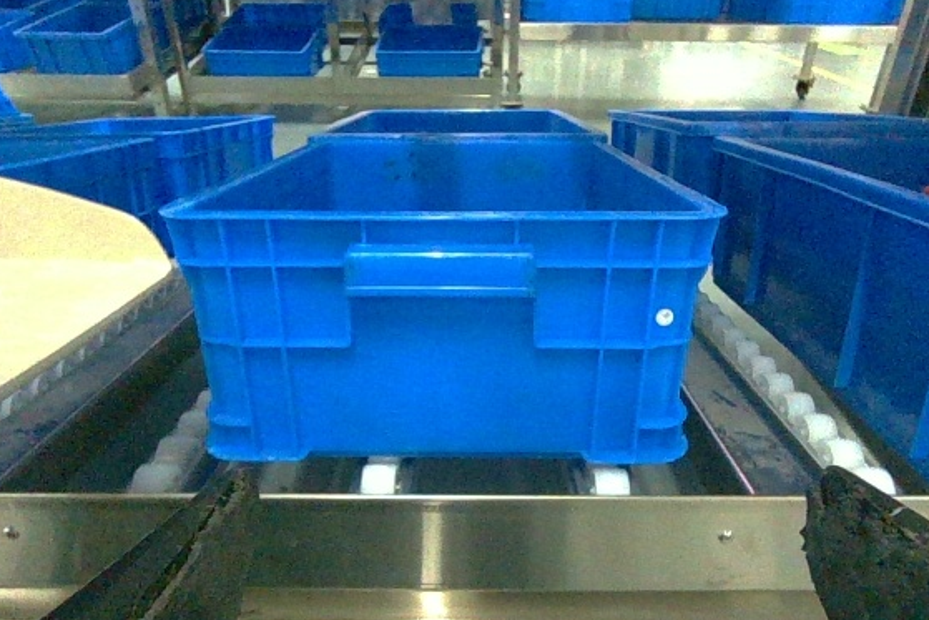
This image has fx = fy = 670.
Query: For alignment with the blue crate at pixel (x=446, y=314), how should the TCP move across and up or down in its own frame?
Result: 2.5cm to the left and 10.2cm down
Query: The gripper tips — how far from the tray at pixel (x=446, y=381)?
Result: Approx. 30.7cm
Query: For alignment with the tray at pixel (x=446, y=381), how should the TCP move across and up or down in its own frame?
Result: 2.6cm to the left and 14.7cm down
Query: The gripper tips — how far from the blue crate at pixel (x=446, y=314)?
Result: Approx. 29.0cm
